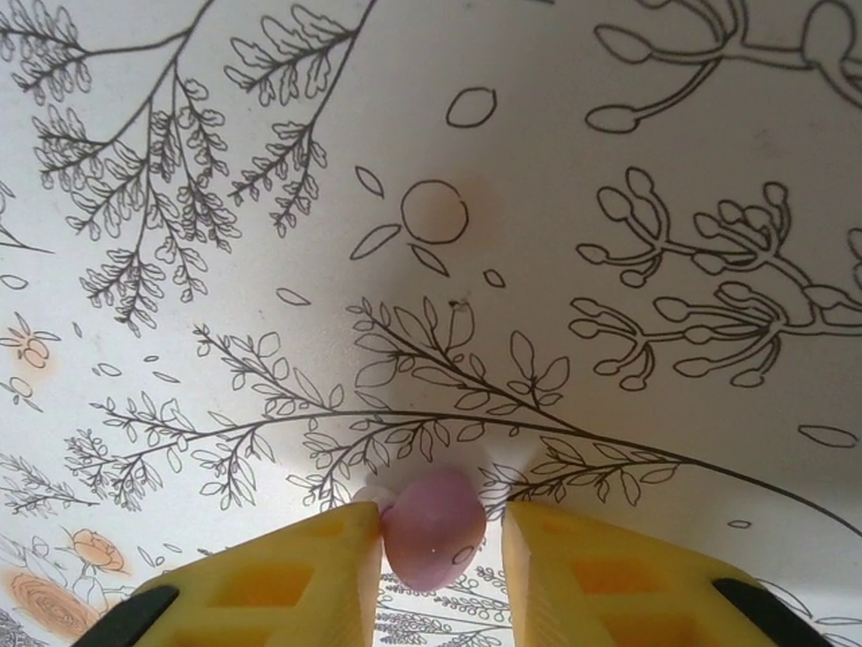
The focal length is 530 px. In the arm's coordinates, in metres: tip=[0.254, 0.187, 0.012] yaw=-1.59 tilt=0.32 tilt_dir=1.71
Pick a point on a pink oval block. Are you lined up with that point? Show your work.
Pink oval block: pixel (435, 522)
Where the gripper would land: (441, 523)
Error right in the picture ≈ 0.001 m
Error up in the picture ≈ 0.007 m
Picture right, in the arm's axes = (cos(yaw), sin(yaw)) = (cos(-1.59), sin(-1.59)) = (-0.019, -1.000)
Picture up, in the arm's axes = (-sin(yaw), cos(yaw)) = (1.000, -0.019)
Move = error right · picture right + error up · picture up = 0.001 · (-0.019, -1.000) + 0.007 · (1.000, -0.019) = (0.007, -0.001) m
Target = tip + move = (0.254, 0.187) + (0.007, -0.001) = (0.261, 0.186) m
Distance to move = √(0.007² + (-0.001)²) = 0.007 m
Lined up (within 0.02 m)? 0.007 < 0.02, so yes
